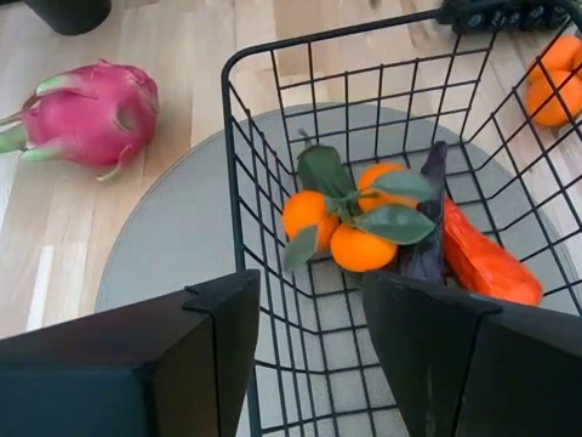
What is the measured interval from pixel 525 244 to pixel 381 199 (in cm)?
14.5

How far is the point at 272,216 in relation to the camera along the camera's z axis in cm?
32.9

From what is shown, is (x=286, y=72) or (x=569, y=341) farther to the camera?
(x=286, y=72)

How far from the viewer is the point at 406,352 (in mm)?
87

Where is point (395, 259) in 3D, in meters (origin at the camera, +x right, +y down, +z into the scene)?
(0.075, 0.029, 0.284)

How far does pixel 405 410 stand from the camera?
0.291 feet

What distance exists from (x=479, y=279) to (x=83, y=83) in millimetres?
356

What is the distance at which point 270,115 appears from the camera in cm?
41.4

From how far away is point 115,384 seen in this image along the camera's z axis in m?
0.038

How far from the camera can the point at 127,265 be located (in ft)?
1.176

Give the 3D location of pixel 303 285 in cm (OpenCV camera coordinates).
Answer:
(1.0, 5.7, 33.2)

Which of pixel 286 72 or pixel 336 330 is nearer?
pixel 336 330

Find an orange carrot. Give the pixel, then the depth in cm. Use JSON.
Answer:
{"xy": [488, 267], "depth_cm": 26.8}

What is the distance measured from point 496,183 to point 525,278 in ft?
0.388

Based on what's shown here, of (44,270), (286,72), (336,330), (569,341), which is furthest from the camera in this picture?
(286,72)

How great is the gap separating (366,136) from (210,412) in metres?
0.354

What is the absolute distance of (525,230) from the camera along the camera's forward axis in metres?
0.328

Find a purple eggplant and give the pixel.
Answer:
[431, 205]

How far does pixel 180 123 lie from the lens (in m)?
0.435
